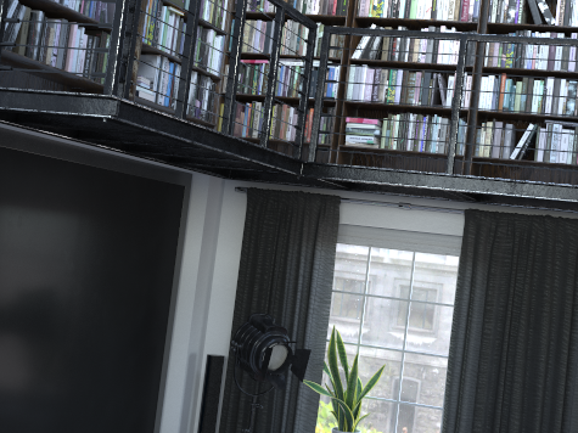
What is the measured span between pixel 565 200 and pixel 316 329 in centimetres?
209

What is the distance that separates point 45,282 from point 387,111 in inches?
102

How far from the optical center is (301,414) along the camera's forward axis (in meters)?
7.23

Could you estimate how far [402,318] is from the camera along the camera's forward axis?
731cm

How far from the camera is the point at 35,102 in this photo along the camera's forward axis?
4553 millimetres

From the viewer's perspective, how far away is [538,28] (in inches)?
265

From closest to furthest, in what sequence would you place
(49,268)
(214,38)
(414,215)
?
(49,268), (214,38), (414,215)

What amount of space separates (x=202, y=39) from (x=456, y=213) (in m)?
2.01

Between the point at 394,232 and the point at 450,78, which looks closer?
the point at 450,78

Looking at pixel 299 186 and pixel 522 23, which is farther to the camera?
pixel 299 186

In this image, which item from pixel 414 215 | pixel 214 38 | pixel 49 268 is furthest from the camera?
pixel 414 215

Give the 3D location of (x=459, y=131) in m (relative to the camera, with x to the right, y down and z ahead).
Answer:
(1.09, -0.54, 6.83)

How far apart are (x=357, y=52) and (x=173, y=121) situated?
2.48 metres

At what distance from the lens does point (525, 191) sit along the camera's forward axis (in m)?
6.00

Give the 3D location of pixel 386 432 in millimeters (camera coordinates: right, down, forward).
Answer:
(659, 1453, 7292)

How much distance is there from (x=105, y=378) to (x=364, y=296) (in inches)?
71.8

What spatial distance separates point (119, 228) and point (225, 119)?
4.85ft

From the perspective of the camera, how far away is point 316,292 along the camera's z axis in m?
7.25

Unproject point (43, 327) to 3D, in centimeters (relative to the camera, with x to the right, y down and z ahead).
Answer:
(-133, 60, 602)

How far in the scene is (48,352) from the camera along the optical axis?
6086 mm

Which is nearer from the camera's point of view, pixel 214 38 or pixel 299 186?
pixel 214 38

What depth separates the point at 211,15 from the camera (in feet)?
21.7

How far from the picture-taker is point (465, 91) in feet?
22.5
